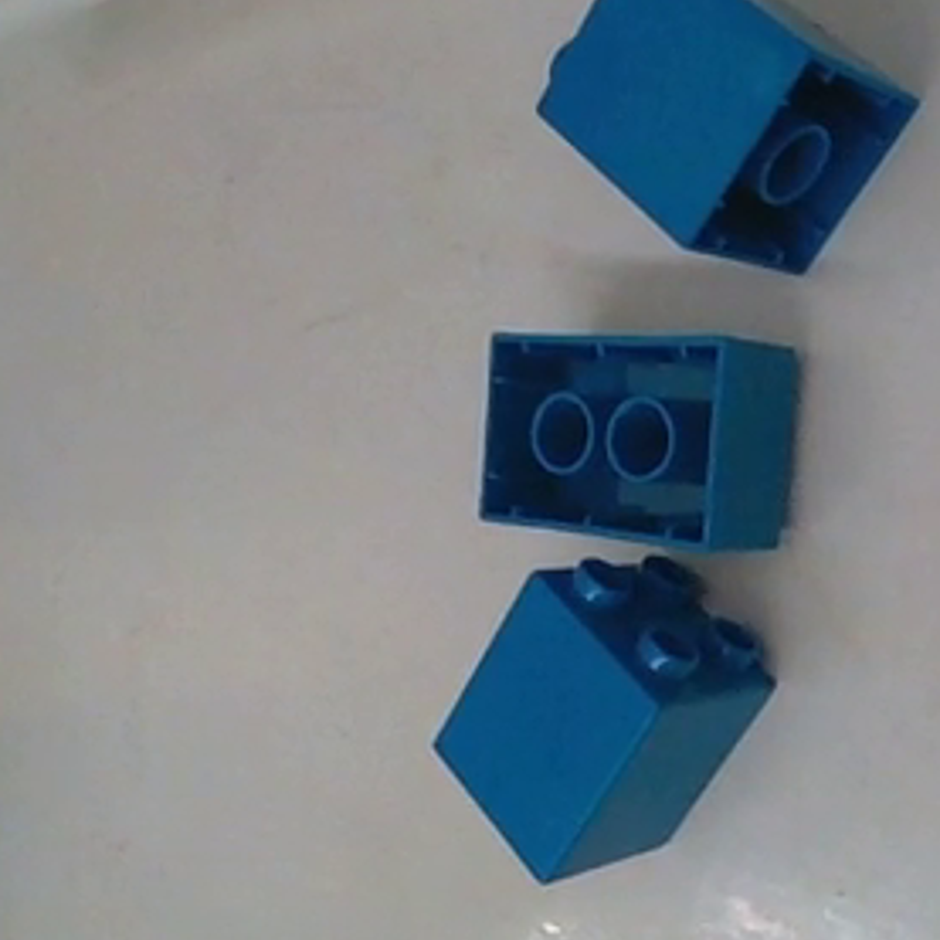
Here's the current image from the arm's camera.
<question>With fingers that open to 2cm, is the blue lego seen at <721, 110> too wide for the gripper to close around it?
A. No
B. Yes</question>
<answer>B. Yes</answer>
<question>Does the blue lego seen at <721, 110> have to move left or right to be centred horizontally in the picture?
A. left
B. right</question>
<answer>A. left</answer>
